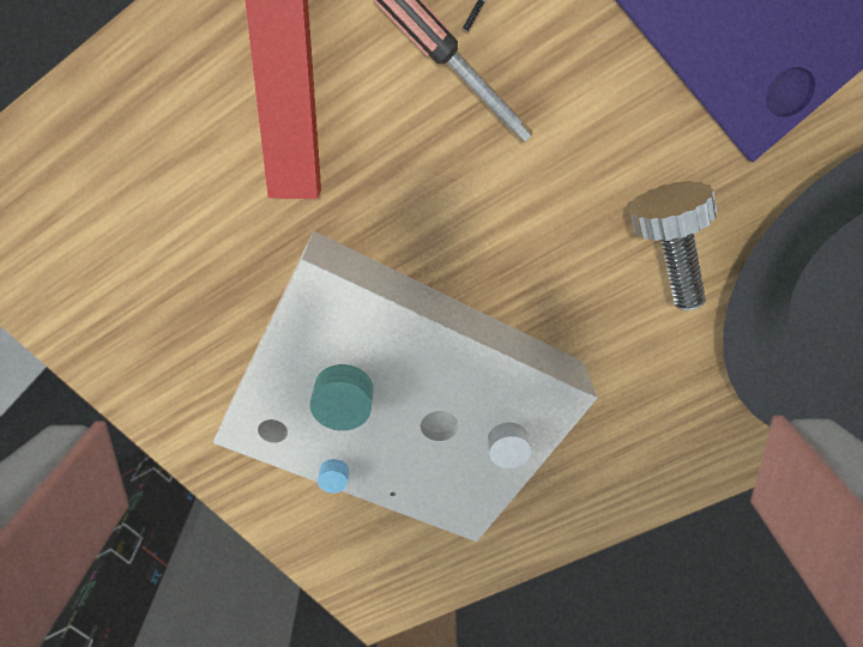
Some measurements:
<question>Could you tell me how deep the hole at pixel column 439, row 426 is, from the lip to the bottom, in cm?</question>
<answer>0.9 cm</answer>
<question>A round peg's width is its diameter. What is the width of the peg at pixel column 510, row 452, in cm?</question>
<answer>2.8 cm</answer>
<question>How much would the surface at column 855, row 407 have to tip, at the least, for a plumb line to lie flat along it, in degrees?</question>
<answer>70°</answer>
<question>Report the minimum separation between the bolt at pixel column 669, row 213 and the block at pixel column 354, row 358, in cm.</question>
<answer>7.5 cm</answer>
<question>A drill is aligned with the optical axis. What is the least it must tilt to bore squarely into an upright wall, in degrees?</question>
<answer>60°</answer>
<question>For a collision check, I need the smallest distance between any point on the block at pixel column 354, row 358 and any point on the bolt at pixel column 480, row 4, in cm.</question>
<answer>14.9 cm</answer>
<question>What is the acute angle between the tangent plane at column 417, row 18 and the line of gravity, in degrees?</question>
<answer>82°</answer>
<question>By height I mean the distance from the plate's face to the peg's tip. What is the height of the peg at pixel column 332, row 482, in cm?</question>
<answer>1.2 cm</answer>
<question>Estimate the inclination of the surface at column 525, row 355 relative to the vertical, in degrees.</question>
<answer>0°</answer>
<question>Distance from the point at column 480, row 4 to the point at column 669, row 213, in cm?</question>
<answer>15.6 cm</answer>
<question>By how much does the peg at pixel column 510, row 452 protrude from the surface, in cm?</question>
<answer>1.5 cm</answer>
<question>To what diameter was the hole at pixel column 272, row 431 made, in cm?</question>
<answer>2.1 cm</answer>
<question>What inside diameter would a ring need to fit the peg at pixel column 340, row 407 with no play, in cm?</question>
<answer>3.9 cm</answer>
